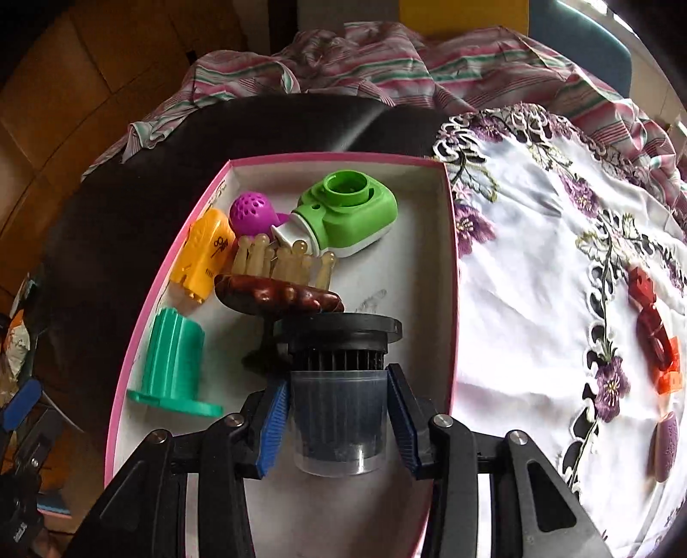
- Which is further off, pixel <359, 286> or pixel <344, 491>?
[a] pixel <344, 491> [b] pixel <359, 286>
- b
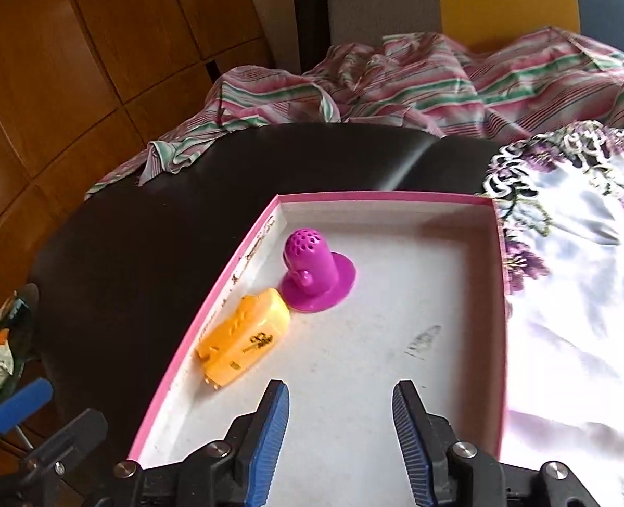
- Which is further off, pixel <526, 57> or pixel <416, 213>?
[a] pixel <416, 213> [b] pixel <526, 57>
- b
